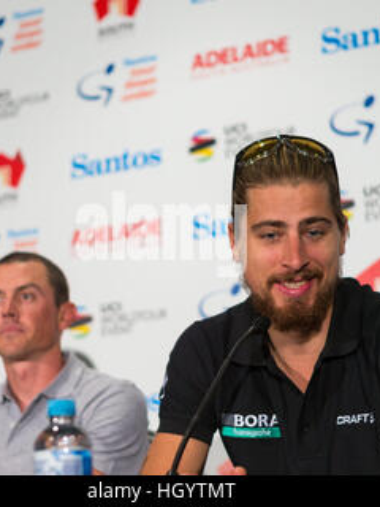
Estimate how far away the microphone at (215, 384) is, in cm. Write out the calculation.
Opposite edges: (260, 317), (168, 473)
True span across the view ≈ 26.9 cm
Span in pixels = √((260 − 168)² + (473 − 317)²) = 181 px
Focal length ≈ 920 px
Depth = focal length × true span / span in pixels = 920 × 26.9 / 181 = 136.7 cm
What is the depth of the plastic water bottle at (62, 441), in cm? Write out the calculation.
Opposite edges: (62, 398), (62, 475)
True span across the view ≈ 10.9 cm
Span in pixels = 475 − 398 = 77 px
Depth = focal length × true span / span in pixels = 920 × 10.9 / 77 = 130.2 cm
